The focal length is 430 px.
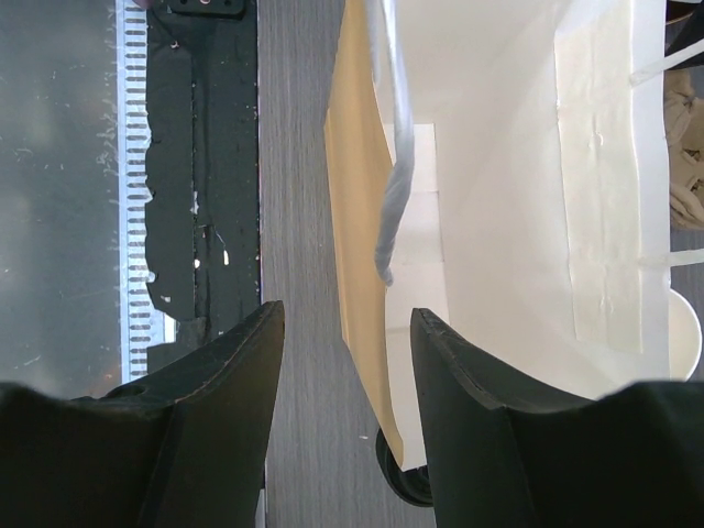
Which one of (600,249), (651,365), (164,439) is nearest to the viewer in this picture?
(164,439)

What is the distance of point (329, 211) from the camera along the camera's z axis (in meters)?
0.420

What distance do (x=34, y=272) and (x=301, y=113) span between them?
28.8 cm

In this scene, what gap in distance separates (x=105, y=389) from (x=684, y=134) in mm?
613

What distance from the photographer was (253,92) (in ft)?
1.358

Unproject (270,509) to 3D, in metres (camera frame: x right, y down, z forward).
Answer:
(-0.081, 0.239, 0.415)

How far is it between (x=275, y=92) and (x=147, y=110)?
0.394 feet

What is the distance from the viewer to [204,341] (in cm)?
40.6

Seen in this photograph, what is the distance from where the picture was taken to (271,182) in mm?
416

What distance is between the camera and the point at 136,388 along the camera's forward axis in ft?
0.239

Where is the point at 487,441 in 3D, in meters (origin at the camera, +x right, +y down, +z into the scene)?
(0.020, 0.027, 0.065)

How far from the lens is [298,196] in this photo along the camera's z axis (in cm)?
41.9

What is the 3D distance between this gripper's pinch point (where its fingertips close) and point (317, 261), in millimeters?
274

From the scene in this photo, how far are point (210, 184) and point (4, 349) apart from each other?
238 mm

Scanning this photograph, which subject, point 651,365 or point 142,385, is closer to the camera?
point 142,385

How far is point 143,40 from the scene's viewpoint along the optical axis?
40.1cm

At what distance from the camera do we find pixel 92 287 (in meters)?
0.396

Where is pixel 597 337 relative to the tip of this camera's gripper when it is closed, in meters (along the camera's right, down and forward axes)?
(0.119, 0.017, 0.054)

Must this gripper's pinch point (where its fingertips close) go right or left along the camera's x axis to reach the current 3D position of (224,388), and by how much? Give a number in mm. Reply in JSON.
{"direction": "left", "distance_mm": 21}

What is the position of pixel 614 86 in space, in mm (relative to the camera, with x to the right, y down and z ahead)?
(115, -78, 188)

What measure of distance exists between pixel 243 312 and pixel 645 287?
1.080ft

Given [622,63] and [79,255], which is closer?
[622,63]

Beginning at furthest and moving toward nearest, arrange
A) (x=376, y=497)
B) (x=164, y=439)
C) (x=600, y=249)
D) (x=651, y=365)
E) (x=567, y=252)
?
(x=376, y=497) → (x=567, y=252) → (x=600, y=249) → (x=651, y=365) → (x=164, y=439)

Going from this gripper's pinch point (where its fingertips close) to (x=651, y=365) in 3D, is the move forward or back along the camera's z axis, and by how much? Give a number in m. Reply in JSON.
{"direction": "forward", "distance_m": 0.026}

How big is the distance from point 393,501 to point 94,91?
19.21 inches

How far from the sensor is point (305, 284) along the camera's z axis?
0.419 metres

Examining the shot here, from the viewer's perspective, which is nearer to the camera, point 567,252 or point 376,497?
point 567,252
